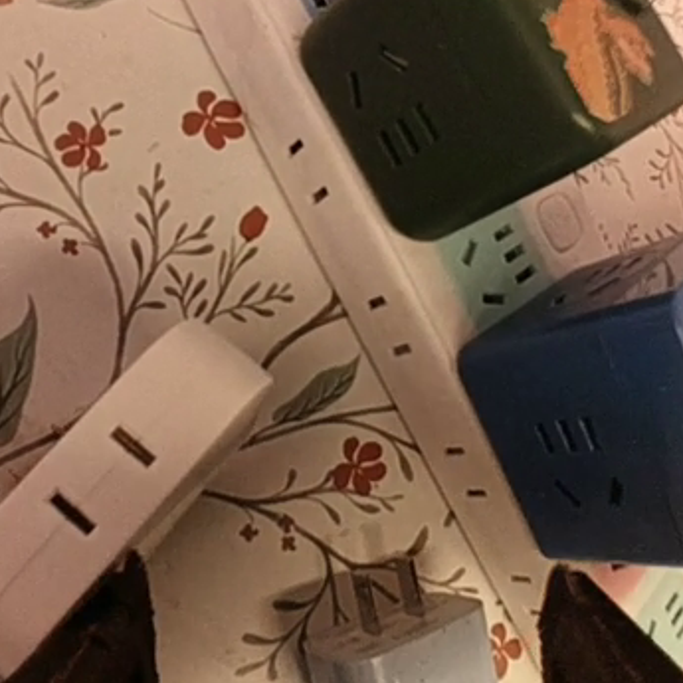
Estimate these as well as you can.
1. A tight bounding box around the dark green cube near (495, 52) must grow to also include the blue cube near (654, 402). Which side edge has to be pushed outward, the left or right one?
right
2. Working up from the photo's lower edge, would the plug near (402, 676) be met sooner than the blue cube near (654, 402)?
yes
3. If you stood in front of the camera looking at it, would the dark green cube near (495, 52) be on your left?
yes
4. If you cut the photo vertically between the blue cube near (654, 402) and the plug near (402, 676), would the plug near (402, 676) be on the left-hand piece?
yes
